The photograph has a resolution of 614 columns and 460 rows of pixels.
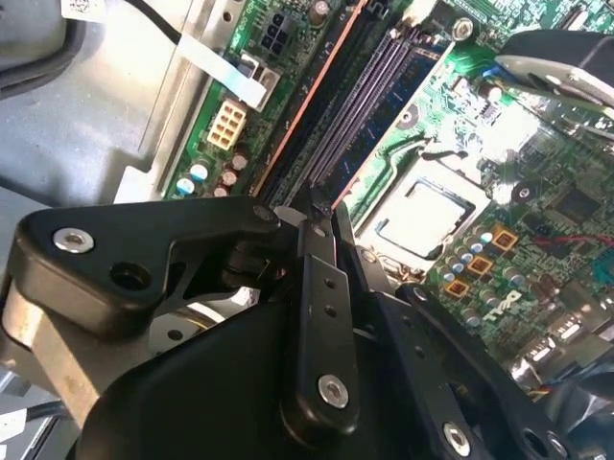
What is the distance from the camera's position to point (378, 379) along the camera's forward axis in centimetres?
7.9

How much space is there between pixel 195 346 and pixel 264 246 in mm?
45

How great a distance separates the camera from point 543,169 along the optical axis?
0.184 metres

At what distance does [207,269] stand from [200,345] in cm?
3.6

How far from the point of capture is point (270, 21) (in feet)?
0.454

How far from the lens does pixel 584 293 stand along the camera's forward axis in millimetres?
217

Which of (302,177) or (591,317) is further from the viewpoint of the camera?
(591,317)

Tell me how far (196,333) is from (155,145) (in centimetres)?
12.3

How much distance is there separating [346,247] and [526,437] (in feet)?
0.245

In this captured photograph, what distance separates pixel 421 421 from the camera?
6.5 centimetres

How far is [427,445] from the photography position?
61 millimetres

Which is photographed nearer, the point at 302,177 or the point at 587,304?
the point at 302,177

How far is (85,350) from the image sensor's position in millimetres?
64

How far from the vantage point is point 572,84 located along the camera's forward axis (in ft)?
0.362

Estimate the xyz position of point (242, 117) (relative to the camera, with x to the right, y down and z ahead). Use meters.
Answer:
(-0.026, -0.046, 0.157)

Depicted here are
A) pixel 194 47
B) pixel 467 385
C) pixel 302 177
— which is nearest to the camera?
pixel 467 385

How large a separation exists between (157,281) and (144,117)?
13.9 centimetres

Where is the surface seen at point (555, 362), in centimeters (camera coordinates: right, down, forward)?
(15.5, 8.3, 23.2)

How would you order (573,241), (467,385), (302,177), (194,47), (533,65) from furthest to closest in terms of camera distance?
(573,241), (302,177), (194,47), (533,65), (467,385)

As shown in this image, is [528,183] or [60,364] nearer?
[60,364]

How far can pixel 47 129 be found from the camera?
186 mm

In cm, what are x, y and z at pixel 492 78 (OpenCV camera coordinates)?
(7.7, -6.2, 15.5)
